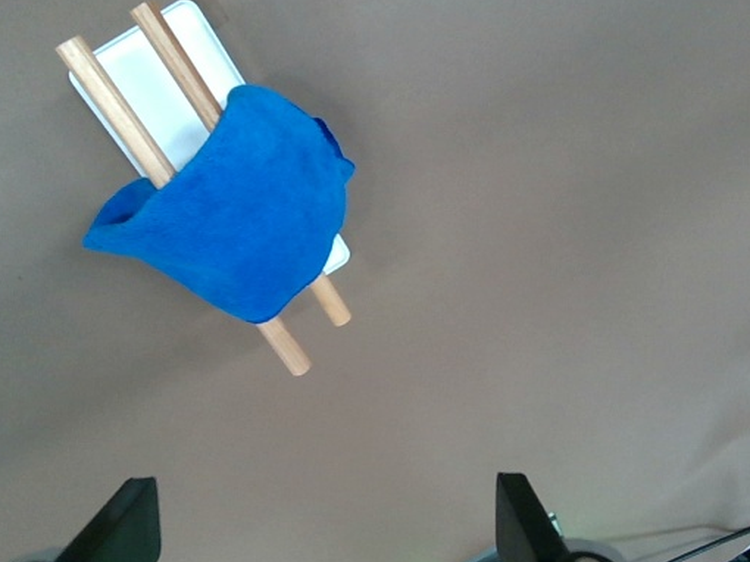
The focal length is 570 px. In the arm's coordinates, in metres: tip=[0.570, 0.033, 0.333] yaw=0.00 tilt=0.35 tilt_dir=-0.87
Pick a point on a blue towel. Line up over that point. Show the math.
Blue towel: at (241, 227)
Spot straight below the gripper: (272, 259)
Error right in the picture ≈ -0.016 m
Error up in the picture ≈ 0.023 m
Picture right, in the arm's axes = (cos(yaw), sin(yaw)) = (cos(0.00), sin(0.00)) = (1.000, 0.000)
Picture up, in the arm's axes = (-sin(yaw), cos(yaw)) = (0.000, 1.000)
Move = error right × picture right + error up × picture up = -0.016 × (1.000, 0.000) + 0.023 × (0.000, 1.000) = (-0.016, 0.023) m
Target = tip + move = (0.570, 0.033) + (-0.016, 0.023) = (0.554, 0.056) m
Length of the move = √((-0.016)² + 0.023²) = 0.028 m
Already lined up (within 0.02 m)? 0.028 ≥ 0.02, so no
